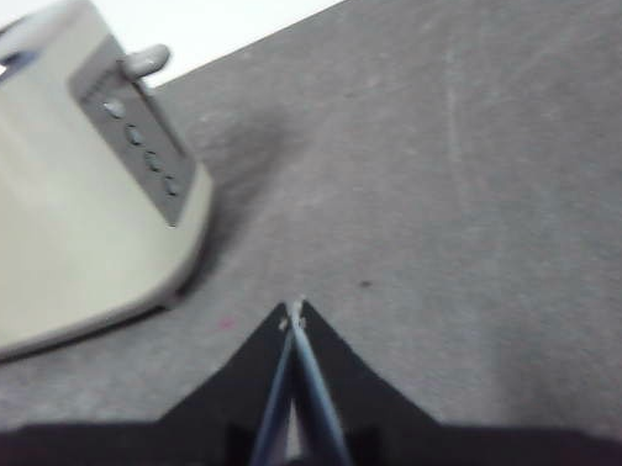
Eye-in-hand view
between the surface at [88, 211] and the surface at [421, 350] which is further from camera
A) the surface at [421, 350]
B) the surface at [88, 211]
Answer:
B)
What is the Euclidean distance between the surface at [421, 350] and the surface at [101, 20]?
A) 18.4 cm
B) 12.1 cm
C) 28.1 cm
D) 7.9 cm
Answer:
C)
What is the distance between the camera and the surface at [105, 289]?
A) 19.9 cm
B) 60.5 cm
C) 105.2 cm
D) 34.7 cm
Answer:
D)
